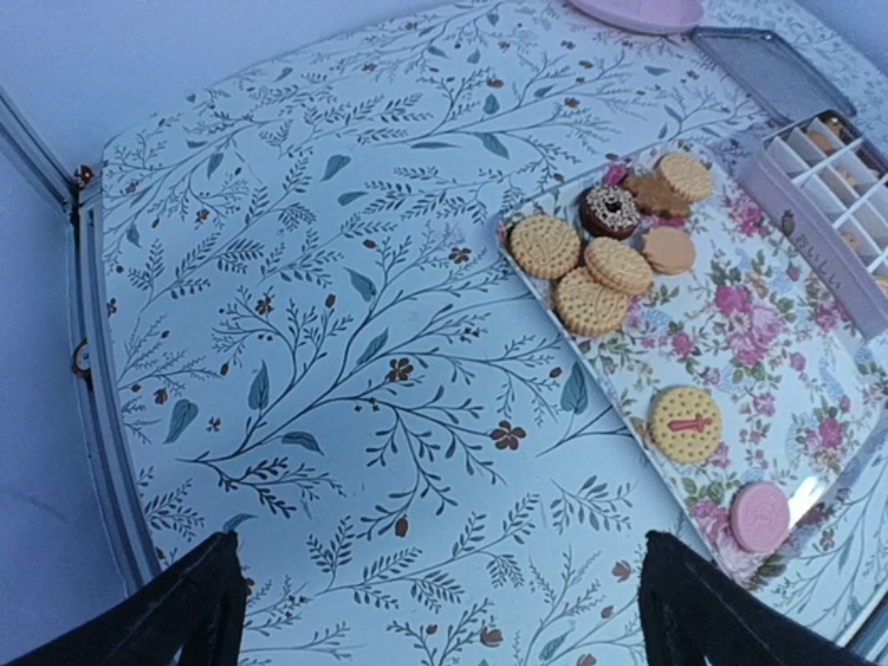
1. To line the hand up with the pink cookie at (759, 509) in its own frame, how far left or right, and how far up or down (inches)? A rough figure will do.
Right by 8 inches and down by 4 inches
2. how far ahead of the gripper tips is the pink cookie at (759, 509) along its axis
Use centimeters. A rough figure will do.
Approx. 10 centimeters
